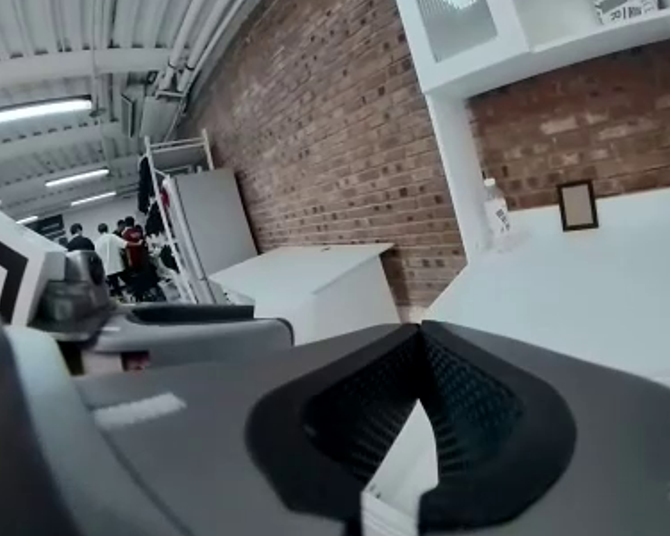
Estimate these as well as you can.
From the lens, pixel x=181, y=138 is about 364.2 centimetres away.
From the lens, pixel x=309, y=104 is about 134.8 centimetres away.
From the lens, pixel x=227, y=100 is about 210.6 centimetres away.
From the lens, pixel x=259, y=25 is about 144.6 centimetres away.
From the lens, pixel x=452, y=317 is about 52.3 centimetres away.
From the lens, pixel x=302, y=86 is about 133.8 centimetres away.
